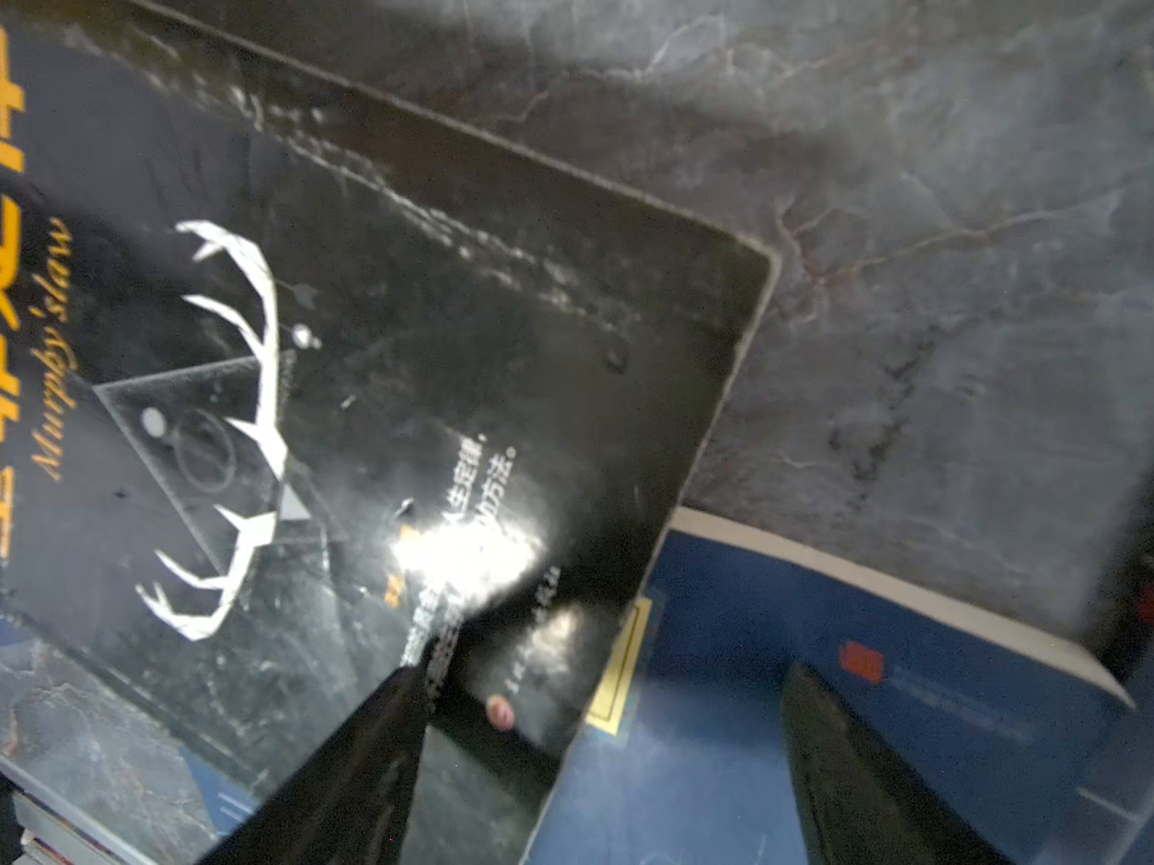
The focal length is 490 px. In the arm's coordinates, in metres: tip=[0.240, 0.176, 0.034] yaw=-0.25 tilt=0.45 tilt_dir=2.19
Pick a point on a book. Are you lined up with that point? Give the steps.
Book: at (318, 367)
Where the gripper would land: (597, 694)
Offset right in the image ≈ -0.051 m
Offset up in the image ≈ 0.059 m
Image right, in the arm's axes = (cos(yaw), sin(yaw)) = (cos(-0.25), sin(-0.25)) = (0.969, -0.247)
Image up, in the arm's axes = (-sin(yaw), cos(yaw)) = (0.247, 0.969)
Move = offset right · image right + offset up · image up = -0.051 · (0.969, -0.247) + 0.059 · (0.247, 0.969) = (-0.035, 0.070) m
New position = tip + move = (0.240, 0.176) + (-0.035, 0.070) = (0.205, 0.246) m
Length of the move = √((-0.035)² + 0.070²) = 0.078 m
Lined up (within 0.02 m)? 0.078 ≥ 0.02, so no
